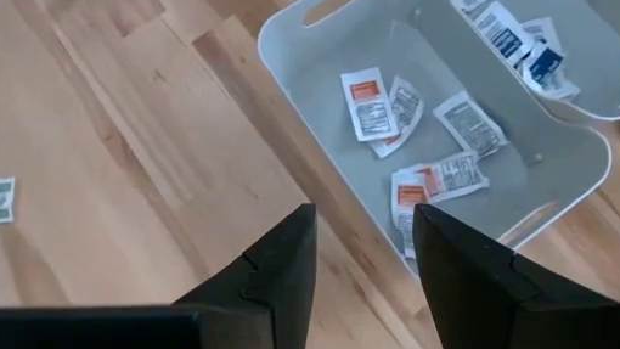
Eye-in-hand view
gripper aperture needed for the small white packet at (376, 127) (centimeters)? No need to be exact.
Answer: 3 centimeters
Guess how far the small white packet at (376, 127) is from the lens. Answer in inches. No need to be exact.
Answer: 12 inches
